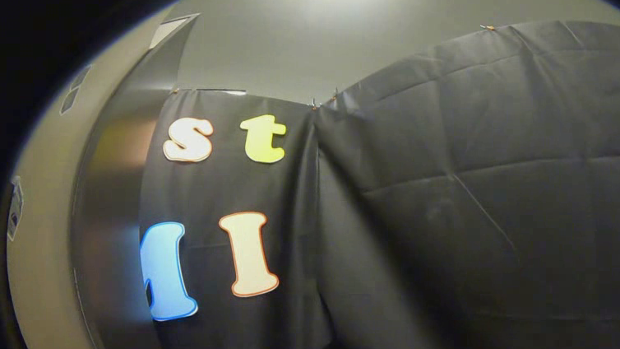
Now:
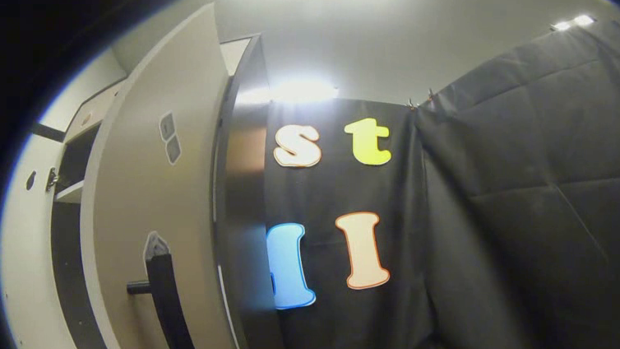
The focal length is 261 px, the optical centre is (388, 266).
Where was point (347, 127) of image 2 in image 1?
[243, 123]
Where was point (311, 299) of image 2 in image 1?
[193, 308]
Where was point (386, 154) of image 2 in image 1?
[280, 152]
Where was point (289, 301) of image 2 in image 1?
[168, 311]
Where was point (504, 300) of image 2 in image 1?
[404, 298]
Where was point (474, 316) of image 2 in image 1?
[373, 319]
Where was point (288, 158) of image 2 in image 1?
[176, 152]
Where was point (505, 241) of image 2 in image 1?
[400, 236]
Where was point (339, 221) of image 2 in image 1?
[222, 222]
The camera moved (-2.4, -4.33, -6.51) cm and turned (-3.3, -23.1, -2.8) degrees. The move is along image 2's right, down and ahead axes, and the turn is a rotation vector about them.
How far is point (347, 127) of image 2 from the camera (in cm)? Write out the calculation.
Match in image 1: (243, 123)
Lens distortion: too large to triangulate
Depth by eye ≈ 93.7 cm
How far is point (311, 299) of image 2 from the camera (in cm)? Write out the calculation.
Match in image 1: (193, 308)
Lens distortion: too large to triangulate
Depth by eye ≈ 81.2 cm
